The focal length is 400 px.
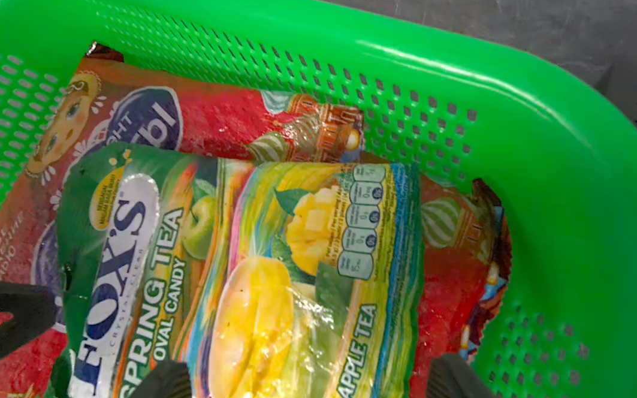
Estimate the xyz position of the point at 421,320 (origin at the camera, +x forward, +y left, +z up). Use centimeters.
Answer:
(16.5, -4.0, -4.4)

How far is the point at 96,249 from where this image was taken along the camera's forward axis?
19.2cm

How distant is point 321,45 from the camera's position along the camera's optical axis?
0.534ft

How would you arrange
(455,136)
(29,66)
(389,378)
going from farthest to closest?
(29,66), (455,136), (389,378)

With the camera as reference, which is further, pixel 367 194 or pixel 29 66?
pixel 29 66

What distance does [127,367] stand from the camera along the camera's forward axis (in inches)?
6.76

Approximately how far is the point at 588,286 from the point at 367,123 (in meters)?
0.103

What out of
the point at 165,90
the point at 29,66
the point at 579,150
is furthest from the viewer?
the point at 29,66

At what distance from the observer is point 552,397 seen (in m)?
0.128

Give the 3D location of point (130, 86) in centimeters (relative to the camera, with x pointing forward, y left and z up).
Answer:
(22.7, 11.0, 6.2)

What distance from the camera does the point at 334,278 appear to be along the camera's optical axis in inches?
5.98

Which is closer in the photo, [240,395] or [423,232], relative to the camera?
[240,395]

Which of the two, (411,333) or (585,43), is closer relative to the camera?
(411,333)

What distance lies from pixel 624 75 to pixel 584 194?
54 millimetres

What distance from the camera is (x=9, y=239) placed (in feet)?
0.759

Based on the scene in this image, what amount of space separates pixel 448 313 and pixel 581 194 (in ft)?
0.215

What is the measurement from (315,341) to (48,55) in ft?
0.911

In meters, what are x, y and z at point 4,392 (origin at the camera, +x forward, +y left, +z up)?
(0.213, 0.164, -0.093)

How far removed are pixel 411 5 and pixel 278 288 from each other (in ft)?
0.633

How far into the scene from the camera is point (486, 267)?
0.561 ft

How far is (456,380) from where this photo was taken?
8.1 centimetres

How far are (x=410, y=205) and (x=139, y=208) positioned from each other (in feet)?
0.403

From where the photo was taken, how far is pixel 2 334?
17.4cm
